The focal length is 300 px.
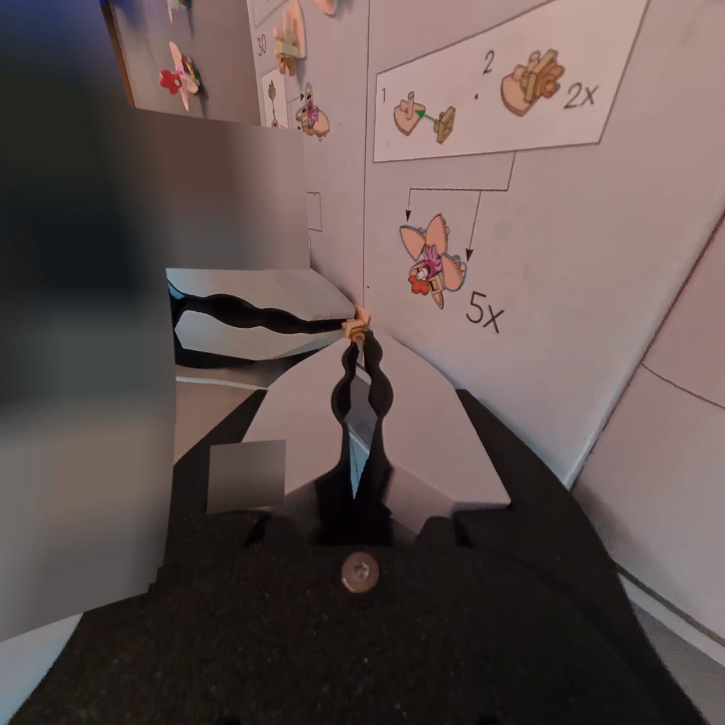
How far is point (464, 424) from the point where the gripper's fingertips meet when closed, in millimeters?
73

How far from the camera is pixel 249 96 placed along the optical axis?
176mm

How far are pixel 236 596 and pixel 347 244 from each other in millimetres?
130

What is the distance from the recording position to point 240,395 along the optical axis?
0.779 ft

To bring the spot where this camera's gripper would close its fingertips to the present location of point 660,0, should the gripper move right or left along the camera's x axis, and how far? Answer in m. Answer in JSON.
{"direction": "right", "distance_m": 0.051}

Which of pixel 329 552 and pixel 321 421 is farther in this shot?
pixel 321 421

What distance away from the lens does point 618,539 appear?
7.9cm

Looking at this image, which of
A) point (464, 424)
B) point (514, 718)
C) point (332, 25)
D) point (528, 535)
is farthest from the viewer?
point (332, 25)

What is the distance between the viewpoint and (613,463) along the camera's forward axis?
0.076 m

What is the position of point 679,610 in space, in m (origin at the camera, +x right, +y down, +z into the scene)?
(0.076, 0.059, 0.072)

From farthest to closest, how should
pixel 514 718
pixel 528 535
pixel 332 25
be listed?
pixel 332 25, pixel 528 535, pixel 514 718

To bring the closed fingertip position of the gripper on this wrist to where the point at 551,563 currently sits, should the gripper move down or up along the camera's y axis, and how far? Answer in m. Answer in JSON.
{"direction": "down", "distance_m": 0.046}

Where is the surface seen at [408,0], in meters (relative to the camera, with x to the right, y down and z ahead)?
(0.013, -0.101, 0.085)

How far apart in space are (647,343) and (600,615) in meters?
0.052

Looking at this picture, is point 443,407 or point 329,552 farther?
point 443,407

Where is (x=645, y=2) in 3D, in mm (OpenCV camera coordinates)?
(48, -62, 52)

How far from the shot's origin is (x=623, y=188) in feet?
0.199

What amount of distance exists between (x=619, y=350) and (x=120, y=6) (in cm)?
63.2

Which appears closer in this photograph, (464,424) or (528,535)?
(528,535)

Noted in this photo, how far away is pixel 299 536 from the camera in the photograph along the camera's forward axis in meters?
0.057

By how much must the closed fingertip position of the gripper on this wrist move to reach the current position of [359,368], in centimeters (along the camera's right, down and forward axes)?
(0.0, 1.4, 1.6)

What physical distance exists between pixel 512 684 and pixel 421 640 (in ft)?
0.038

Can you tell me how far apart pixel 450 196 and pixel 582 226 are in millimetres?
38

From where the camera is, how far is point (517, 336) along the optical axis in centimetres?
8.6

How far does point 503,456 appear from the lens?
73 mm

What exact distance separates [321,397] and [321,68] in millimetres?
131

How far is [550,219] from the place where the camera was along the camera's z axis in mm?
72
